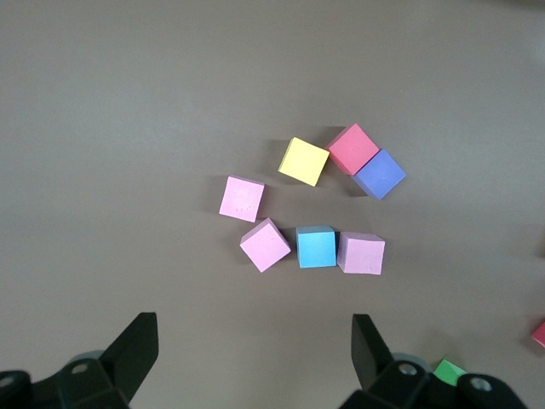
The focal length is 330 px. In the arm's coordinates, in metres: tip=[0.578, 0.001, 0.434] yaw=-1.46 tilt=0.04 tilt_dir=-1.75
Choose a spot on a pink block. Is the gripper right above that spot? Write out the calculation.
Pink block: pixel (264, 243)
Spot straight below the gripper: (260, 218)
Offset right in the picture ≈ 0.005 m
Offset up in the picture ≈ -0.034 m
Picture right, in the arm's axes = (cos(yaw), sin(yaw)) = (cos(-1.46), sin(-1.46)) = (0.111, -0.994)
Picture up, in the arm's axes = (-sin(yaw), cos(yaw)) = (0.994, 0.111)
Move = offset right · picture right + offset up · picture up = 0.005 · (0.111, -0.994) + (-0.034) · (0.994, 0.111) = (-0.033, -0.009) m
Goal = tip + move = (0.578, 0.001) + (-0.033, -0.009) = (0.545, -0.008) m
Distance to move = √((-0.033)² + (-0.009)²) = 0.034 m
Lined up (within 0.02 m)? 0.034 ≥ 0.02, so no
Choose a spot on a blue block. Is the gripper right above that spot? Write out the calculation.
Blue block: pixel (317, 249)
Spot straight below the gripper: (260, 218)
Offset right in the picture ≈ 0.093 m
Offset up in the picture ≈ -0.047 m
Picture right, in the arm's axes = (cos(yaw), sin(yaw)) = (cos(-1.46), sin(-1.46)) = (0.111, -0.994)
Picture up, in the arm's axes = (-sin(yaw), cos(yaw)) = (0.994, 0.111)
Move = offset right · picture right + offset up · picture up = 0.093 · (0.111, -0.994) + (-0.047) · (0.994, 0.111) = (-0.036, -0.098) m
Goal = tip + move = (0.578, 0.001) + (-0.036, -0.098) = (0.542, -0.097) m
Distance to move = √((-0.036)² + (-0.098)²) = 0.104 m
Lined up (within 0.02 m)? 0.104 ≥ 0.02, so no
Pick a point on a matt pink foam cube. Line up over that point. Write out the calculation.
Matt pink foam cube: pixel (243, 193)
Spot straight below the gripper: (260, 218)
Offset right in the picture ≈ -0.028 m
Offset up in the picture ≈ 0.049 m
Picture right, in the arm's axes = (cos(yaw), sin(yaw)) = (cos(-1.46), sin(-1.46)) = (0.111, -0.994)
Picture up, in the arm's axes = (-sin(yaw), cos(yaw)) = (0.994, 0.111)
Move = offset right · picture right + offset up · picture up = -0.028 · (0.111, -0.994) + 0.049 · (0.994, 0.111) = (0.046, 0.033) m
Goal = tip + move = (0.578, 0.001) + (0.046, 0.033) = (0.624, 0.034) m
Distance to move = √(0.046² + 0.033²) = 0.057 m
Lined up already (within 0.02 m)? 0.057 ≥ 0.02, so no
